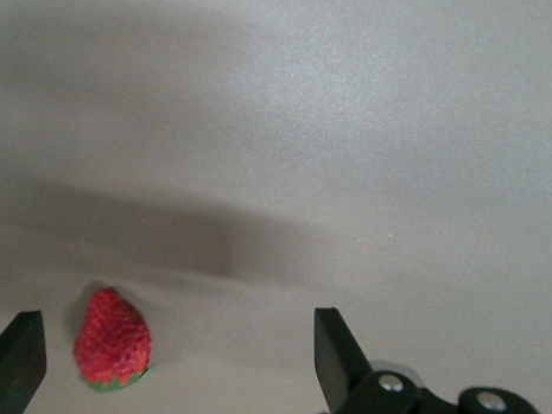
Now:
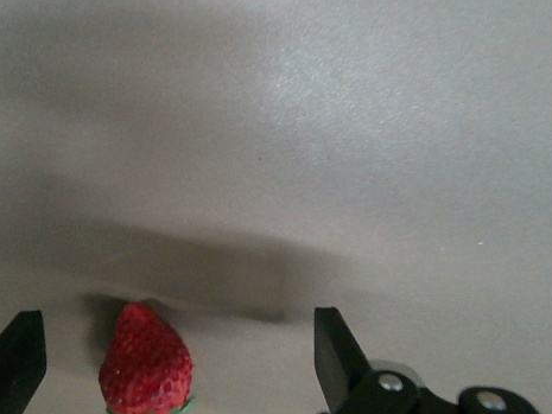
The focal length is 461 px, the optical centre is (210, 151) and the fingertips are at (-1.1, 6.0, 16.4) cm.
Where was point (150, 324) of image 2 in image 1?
[115, 306]
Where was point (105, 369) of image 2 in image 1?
[78, 341]
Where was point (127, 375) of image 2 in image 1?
[95, 346]
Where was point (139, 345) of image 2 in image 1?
[105, 322]
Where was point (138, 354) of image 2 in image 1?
[104, 329]
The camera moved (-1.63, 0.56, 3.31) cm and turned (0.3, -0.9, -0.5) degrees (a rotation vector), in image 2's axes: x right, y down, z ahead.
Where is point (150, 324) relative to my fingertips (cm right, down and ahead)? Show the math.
Match in image 1: (115, 306)
Lens distortion: small
With the camera's turn undone = (115, 306) rotated by (-0.3, 0.9, 0.5) degrees = (121, 307)
Parallax in x = 121 - 150 = -29 px
Pixels from centre = 121 - 210 = -89 px
Depth = (focal length · move right - pixels from centre · move ahead) / parallax = (461 · (-1.63) - (-89) · 3.31) / (-29) = (-751.43 - (-294.59)) / (-29) = -456.84 / (-29) = 15.8 cm
Right of the camera = (x - centre x) · depth / focal length = (150 - 210) · 15.8 / 461 = -2.1 cm
Down from the camera = (y - centre y) · depth / focal length = (324 - 151) · 15.8 / 461 = 5.9 cm
Offset = (right, down, depth) - fingertips = (-2.1, 5.9, 15.8) - (-1.1, 6.0, 16.4) = (-1.0, -0.1, -0.6) cm
Between the fingers? yes
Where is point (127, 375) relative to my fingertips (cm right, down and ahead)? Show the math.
Match in image 1: (95, 346)
Lens distortion: small
With the camera's turn undone = (95, 346) rotated by (-0.3, 0.9, 0.5) degrees = (101, 347)
Parallax in y = 347 - 375 = -28 px
Pixels from centre = 347 - 151 = 196 px
Depth = (focal length · move down - pixels from centre · move ahead) / parallax = (461 · 0.56 - 196 · 3.31) / (-28) = (258.16 - 648.76) / (-28) = -390.6 / (-28) = 14.0 cm
Right of the camera = (x - centre x) · depth / focal length = (127 - 210) · 14.0 / 461 = -2.5 cm
Down from the camera = (y - centre y) · depth / focal length = (375 - 151) · 14.0 / 461 = 6.8 cm
Offset = (right, down, depth) - fingertips = (-2.5, 6.8, 14.0) - (-1.1, 6.0, 16.4) = (-1.4, 0.8, -2.4) cm
Between the fingers? yes
